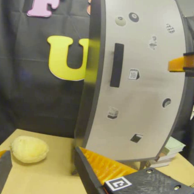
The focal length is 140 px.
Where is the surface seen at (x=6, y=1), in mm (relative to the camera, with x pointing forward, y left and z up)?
(771, 694, 951)

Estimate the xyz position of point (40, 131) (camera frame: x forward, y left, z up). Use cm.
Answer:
(104.4, 43.0, -32.8)

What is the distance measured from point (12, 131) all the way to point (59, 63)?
0.745 metres

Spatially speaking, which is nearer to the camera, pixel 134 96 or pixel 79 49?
pixel 134 96

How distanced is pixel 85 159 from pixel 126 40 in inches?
17.65

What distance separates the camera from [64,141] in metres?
1.009

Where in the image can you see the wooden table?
[35, 189]

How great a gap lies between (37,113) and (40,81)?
29.0 centimetres

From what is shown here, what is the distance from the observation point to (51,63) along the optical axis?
95.0cm

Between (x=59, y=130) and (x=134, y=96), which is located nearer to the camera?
(x=134, y=96)

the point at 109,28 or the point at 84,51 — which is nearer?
the point at 109,28

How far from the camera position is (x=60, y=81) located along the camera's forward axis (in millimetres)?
999

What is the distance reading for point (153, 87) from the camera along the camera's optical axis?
51.5 centimetres

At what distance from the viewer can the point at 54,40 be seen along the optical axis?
3.070 ft

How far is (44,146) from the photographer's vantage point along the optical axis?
0.690 metres

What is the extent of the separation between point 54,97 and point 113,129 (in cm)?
62.9

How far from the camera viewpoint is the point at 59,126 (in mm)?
1068

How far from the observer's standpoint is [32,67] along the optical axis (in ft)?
3.049
